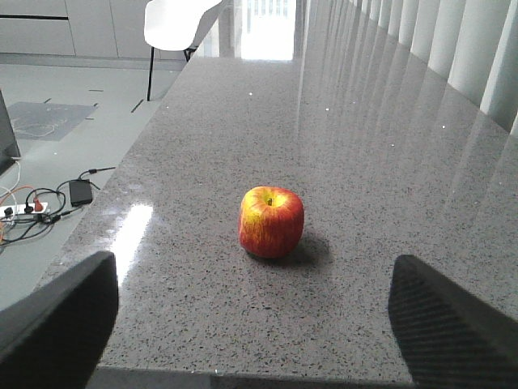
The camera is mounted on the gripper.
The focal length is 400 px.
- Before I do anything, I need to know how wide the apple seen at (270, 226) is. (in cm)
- 6.5 centimetres
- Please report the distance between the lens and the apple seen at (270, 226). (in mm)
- 387 millimetres
